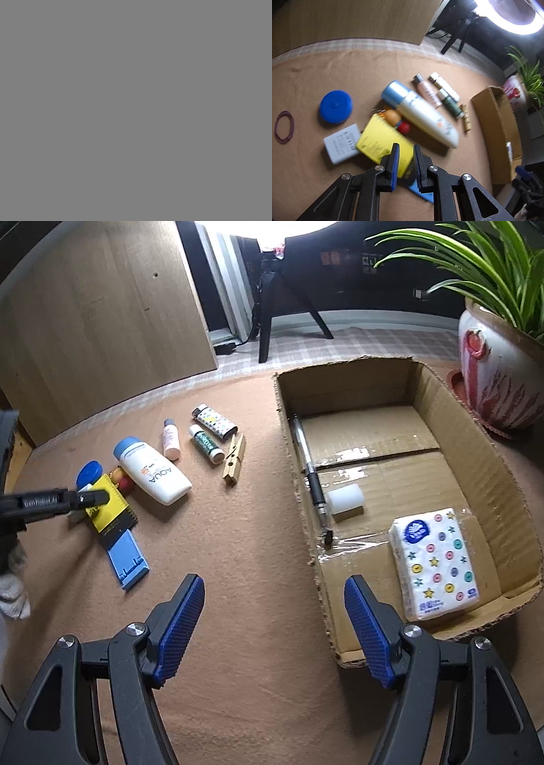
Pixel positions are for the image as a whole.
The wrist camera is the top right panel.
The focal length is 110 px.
Seen from the camera, of the yellow card at column 382, row 140 and pixel column 437, row 116 the further one is pixel column 437, row 116.
The estimated depth of pixel column 386, row 76 from the camera is 0.18 m.
The distance separating pixel column 386, row 76 and pixel column 437, row 116 is roughly 0.11 m.
Looking through the camera, pixel column 405, row 191 is about 0.12 m away.
